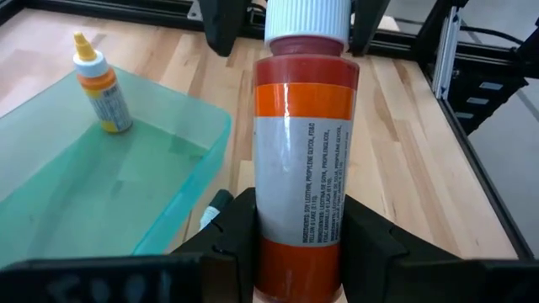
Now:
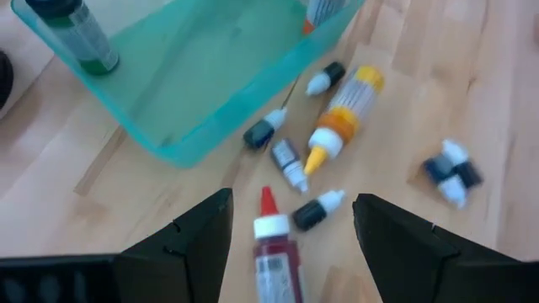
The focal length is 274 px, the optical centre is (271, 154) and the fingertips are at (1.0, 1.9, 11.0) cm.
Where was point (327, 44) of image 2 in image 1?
[211, 171]
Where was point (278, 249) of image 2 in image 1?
out of view
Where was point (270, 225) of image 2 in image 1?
out of view
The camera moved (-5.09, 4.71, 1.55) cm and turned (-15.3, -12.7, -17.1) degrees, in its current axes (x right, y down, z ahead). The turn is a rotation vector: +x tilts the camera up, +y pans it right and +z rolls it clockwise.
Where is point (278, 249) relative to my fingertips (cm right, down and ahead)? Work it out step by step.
In image 1: out of view, so can't triangulate
Depth: about 19.0 cm
Right of the camera = (x - centre x) * depth / focal length = (278 - 271) * 19.0 / 274 = 0.5 cm
Down from the camera = (y - centre y) * depth / focal length = (249 - 154) * 19.0 / 274 = 6.6 cm
From the fingertips = (right, down, depth) - fingertips = (0.5, 6.6, 19.0) - (1.0, 1.9, 11.0) = (-0.5, 4.7, 8.0) cm
Between the fingers? no
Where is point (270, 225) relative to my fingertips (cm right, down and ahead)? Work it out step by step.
In image 1: out of view, so can't triangulate
Depth: about 19.9 cm
Right of the camera = (x - centre x) * depth / focal length = (270 - 271) * 19.9 / 274 = -0.1 cm
Down from the camera = (y - centre y) * depth / focal length = (225 - 154) * 19.9 / 274 = 5.2 cm
From the fingertips = (right, down, depth) - fingertips = (-0.1, 5.2, 19.9) - (1.0, 1.9, 11.0) = (-1.1, 3.3, 8.9) cm
Between the fingers? no
